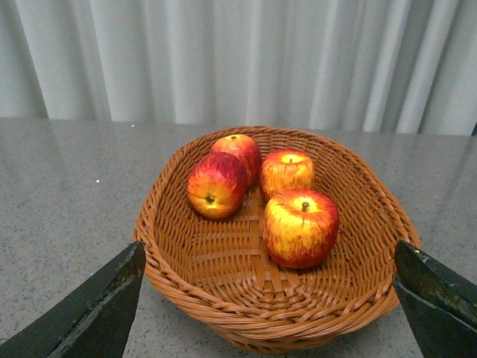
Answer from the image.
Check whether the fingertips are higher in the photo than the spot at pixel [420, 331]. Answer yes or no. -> yes
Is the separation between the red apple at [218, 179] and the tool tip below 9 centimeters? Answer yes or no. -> no
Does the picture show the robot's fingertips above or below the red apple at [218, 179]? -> below
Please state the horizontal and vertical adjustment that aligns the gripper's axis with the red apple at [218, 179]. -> left 3.0 centimeters, down 8.3 centimeters
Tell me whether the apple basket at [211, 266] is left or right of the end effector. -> left
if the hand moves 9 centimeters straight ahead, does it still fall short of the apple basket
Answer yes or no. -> yes
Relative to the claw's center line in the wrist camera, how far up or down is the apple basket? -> down 13.8 centimeters
